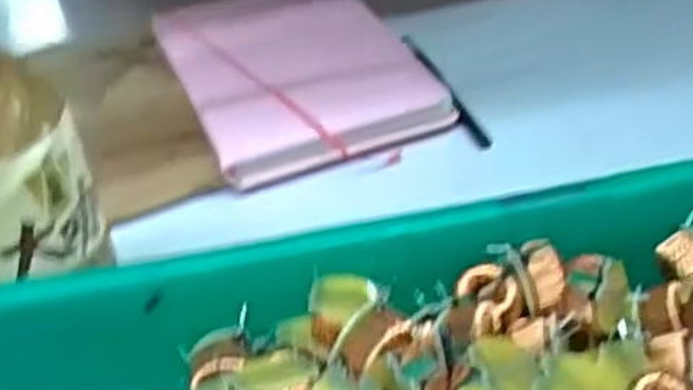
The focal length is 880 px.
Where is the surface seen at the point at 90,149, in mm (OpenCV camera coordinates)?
(-162, -29, 555)

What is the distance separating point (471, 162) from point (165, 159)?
0.632 ft

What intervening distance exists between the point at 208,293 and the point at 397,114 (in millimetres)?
205

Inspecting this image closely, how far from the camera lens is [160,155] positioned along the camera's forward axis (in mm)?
558

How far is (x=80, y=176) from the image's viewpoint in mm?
362

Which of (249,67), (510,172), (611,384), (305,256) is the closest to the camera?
(611,384)

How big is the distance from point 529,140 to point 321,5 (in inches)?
7.76

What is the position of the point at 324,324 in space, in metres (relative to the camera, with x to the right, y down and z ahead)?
(-0.009, 0.050, 0.340)

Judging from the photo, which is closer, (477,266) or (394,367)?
(394,367)

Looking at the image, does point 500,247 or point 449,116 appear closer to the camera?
point 500,247

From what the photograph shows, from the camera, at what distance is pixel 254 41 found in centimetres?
59.4

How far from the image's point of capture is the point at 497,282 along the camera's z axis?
34.9 cm

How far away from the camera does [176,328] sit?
0.36 m

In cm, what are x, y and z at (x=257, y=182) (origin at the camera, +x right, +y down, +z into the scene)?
(-5.1, -0.7, 50.7)

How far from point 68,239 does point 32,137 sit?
46 millimetres

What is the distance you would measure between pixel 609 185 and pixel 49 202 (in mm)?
228

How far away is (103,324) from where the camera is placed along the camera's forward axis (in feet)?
1.16

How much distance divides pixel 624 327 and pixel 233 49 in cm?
34.3

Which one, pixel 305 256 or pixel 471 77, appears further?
pixel 471 77

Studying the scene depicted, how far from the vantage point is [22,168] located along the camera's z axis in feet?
1.09

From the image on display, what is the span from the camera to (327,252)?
0.35 m

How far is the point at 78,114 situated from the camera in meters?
0.58

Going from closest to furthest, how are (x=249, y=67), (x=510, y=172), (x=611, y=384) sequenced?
1. (x=611, y=384)
2. (x=510, y=172)
3. (x=249, y=67)
